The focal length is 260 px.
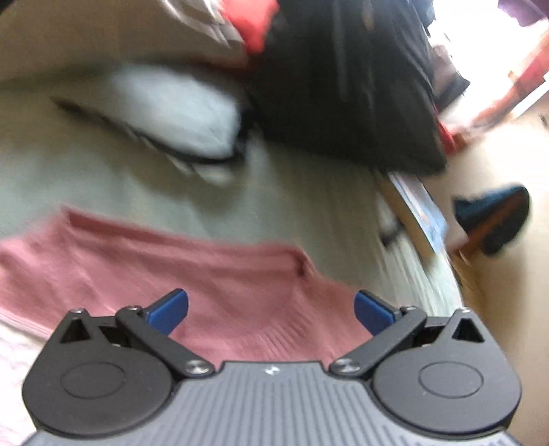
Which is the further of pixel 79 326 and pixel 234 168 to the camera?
pixel 234 168

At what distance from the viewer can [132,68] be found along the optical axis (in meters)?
0.236

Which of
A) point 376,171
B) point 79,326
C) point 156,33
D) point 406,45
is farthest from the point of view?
point 376,171

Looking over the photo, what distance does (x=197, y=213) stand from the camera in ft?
0.649

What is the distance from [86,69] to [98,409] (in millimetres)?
312

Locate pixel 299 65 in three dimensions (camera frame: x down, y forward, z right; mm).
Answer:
(-171, 222, 28)

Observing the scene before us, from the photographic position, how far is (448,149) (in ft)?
1.990

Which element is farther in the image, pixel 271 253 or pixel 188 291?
pixel 271 253

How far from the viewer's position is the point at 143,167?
0.618 ft

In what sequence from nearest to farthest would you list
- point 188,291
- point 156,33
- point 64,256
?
point 64,256
point 188,291
point 156,33

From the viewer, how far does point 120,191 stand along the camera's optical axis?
6.59 inches

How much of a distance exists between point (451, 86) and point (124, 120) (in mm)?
1857

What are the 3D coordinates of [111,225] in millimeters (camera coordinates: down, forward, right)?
(-4, 144, -106)

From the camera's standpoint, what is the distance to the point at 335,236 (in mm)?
285

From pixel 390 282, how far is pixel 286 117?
247 mm

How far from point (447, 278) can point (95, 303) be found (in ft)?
2.100

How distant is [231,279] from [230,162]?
12.4 centimetres

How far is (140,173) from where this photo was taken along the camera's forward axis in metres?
0.185

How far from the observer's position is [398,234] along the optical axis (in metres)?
0.404

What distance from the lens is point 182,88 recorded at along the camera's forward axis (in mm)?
266

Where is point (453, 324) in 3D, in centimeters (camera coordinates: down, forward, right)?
(3.4, 7.1, 6.5)

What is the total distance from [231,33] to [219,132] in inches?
4.85
